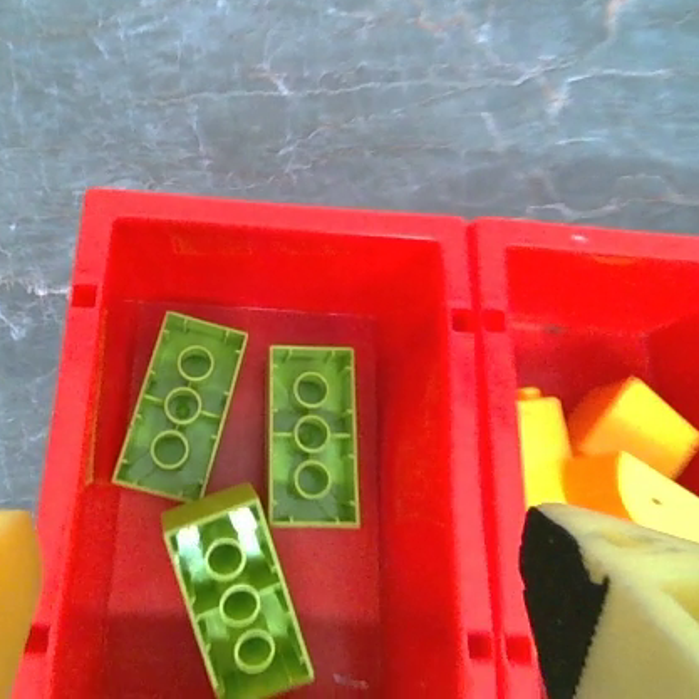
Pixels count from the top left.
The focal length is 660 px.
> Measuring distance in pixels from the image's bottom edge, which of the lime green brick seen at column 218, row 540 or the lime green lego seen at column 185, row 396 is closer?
the lime green brick
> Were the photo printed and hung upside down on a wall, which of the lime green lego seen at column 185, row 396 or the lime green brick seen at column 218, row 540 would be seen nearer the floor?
the lime green lego
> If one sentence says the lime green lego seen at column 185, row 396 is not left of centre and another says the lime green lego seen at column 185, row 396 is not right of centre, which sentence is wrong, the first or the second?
the first
